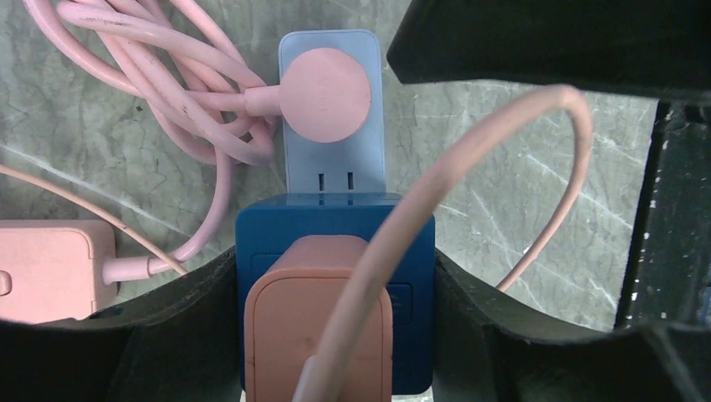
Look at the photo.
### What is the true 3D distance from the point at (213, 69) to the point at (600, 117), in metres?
roughly 0.219 m

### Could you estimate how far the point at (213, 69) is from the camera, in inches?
roughly 5.9 in

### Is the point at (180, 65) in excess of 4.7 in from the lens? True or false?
true

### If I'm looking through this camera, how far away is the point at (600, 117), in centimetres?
roughly 22.6 cm

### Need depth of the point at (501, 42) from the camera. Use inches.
roughly 3.5 in

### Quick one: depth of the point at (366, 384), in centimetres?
roughly 8.2 cm

